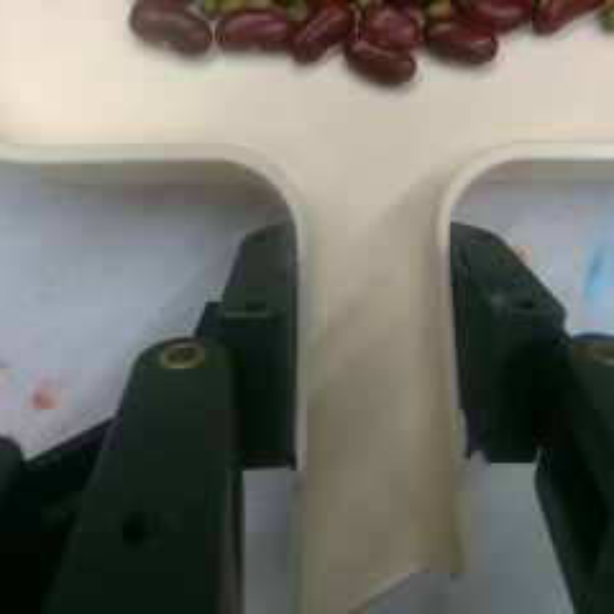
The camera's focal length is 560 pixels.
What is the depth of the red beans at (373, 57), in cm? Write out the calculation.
Real size ≈ 1.4 cm
Endpoints: (343, 42), (410, 75)
Size in pixels = √((410 - 343)² + (75 - 42)²) = 75 px
Depth = focal length · real size / size in pixels = 560 · 1.4 / 75 = 10.5 cm
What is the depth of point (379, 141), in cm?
10.5
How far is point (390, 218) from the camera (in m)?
0.102
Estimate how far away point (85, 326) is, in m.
0.109
